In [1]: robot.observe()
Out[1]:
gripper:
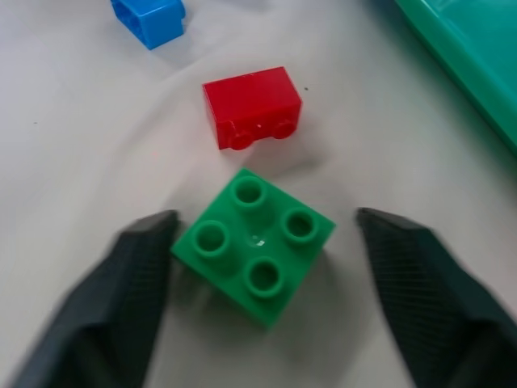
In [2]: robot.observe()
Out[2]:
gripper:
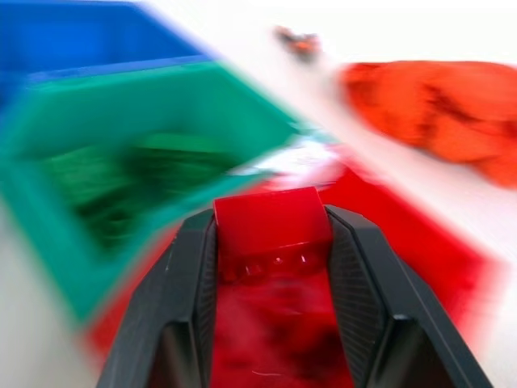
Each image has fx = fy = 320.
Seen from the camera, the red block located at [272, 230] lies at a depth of 8.6 centimeters.
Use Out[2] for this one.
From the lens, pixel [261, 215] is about 8.9 centimeters away.
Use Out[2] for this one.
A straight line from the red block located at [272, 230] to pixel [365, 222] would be 2.4 centimeters long.
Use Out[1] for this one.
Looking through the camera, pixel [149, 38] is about 13.8 centimeters away.
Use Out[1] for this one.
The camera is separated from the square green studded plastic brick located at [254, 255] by 8.4 centimeters.
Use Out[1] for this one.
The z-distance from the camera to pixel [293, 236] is 8.2 centimeters.
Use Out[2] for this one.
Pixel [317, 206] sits 9.0 centimeters from the camera.
